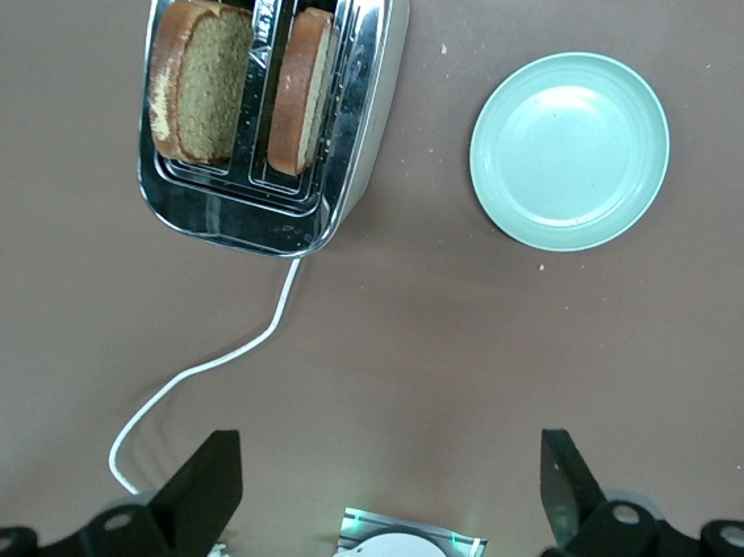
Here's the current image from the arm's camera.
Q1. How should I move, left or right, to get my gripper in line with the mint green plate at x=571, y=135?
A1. right

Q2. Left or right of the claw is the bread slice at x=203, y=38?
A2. left

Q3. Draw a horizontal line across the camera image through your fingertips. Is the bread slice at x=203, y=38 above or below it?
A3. above

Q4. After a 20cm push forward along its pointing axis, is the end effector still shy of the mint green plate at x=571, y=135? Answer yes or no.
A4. yes

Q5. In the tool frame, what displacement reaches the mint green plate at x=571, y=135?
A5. 0.159m right, then 0.144m up, then 0.370m forward

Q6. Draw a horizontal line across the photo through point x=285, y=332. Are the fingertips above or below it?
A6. below

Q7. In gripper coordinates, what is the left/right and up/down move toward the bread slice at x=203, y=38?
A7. 0.127m left, then 0.177m up

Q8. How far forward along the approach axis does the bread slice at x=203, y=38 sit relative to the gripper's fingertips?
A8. 0.164m

